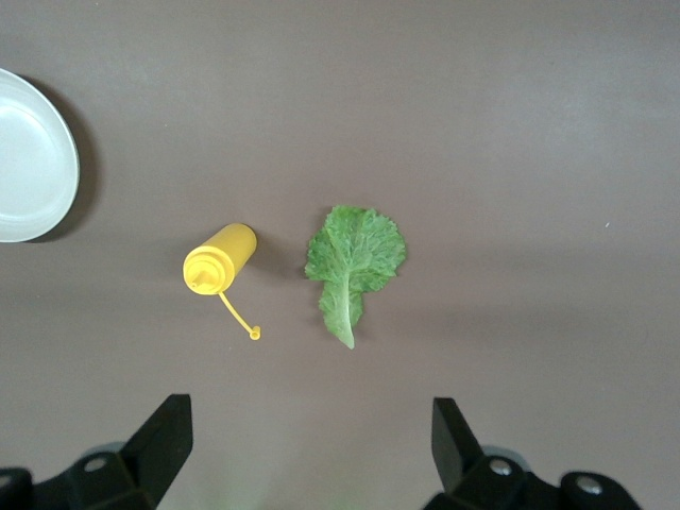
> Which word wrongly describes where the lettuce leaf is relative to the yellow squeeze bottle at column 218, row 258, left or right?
left
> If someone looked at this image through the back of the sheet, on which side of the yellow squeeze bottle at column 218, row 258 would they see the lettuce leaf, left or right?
left
